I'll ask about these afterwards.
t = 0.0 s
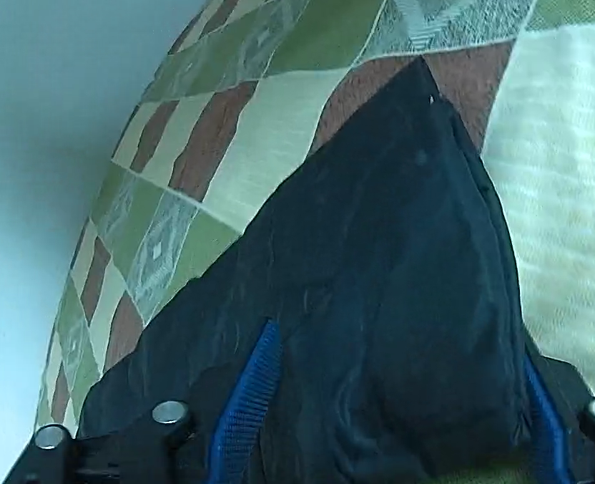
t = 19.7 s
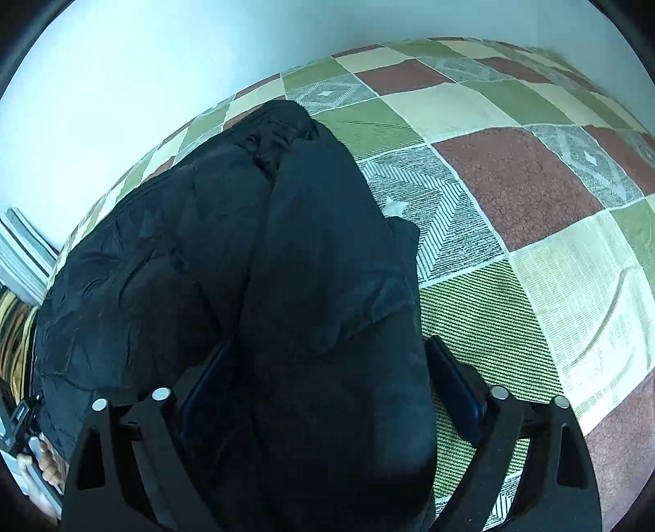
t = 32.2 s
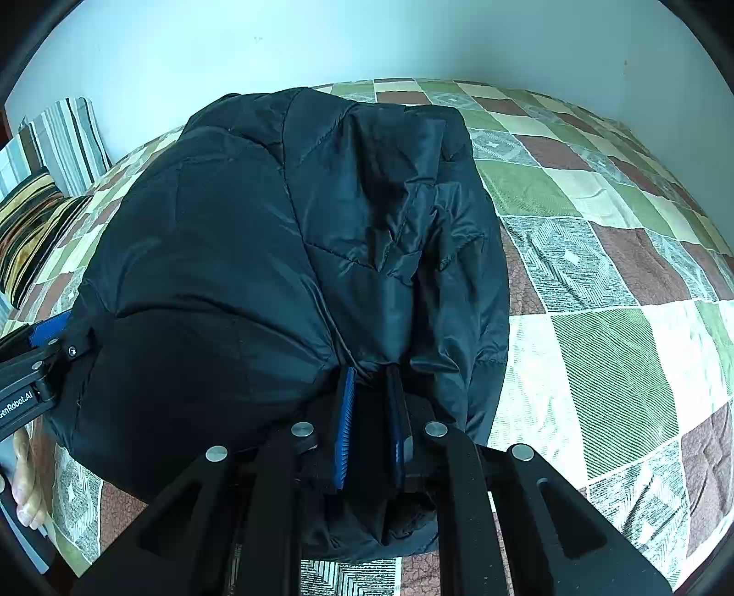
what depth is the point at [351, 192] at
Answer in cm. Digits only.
12.7
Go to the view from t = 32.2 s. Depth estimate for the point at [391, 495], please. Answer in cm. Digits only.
7.6
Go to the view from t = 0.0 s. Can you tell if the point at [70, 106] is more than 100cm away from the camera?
no
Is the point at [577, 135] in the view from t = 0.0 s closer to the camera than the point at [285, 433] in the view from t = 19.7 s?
no
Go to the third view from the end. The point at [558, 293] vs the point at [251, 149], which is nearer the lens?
point at [558, 293]
